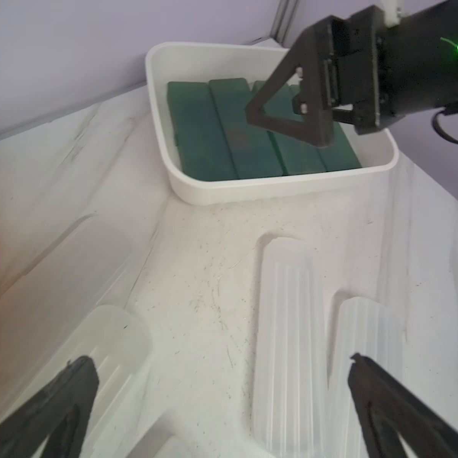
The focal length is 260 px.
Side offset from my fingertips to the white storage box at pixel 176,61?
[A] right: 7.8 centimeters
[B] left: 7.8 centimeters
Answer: B
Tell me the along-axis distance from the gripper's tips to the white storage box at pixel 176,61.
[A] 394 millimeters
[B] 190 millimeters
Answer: A
